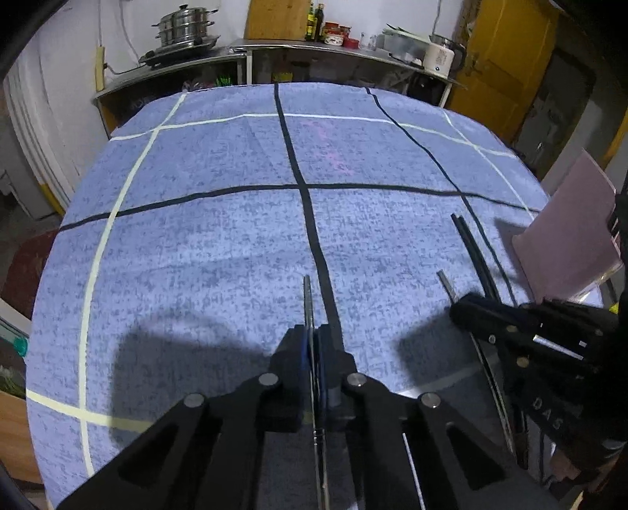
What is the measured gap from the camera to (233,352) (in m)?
0.115

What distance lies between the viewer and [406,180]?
20.4 centimetres

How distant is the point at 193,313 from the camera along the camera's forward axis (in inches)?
4.79

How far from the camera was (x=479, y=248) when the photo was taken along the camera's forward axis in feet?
0.574

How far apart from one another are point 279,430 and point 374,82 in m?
1.604

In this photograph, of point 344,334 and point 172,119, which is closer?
point 344,334

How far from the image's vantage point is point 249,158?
0.643 ft

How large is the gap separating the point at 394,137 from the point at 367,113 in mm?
71

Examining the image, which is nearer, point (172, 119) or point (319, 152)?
point (319, 152)

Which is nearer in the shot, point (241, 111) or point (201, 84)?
point (241, 111)

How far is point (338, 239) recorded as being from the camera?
16.0 centimetres

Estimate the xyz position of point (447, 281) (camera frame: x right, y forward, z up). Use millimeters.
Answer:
(99, 154, -8)

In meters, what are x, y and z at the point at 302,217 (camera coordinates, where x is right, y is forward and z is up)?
(-0.005, 0.165, 0.036)

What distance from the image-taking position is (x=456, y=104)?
0.988 metres

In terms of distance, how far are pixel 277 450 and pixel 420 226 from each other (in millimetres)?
181

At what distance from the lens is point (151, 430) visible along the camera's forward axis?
4.8cm

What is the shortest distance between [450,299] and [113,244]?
246mm

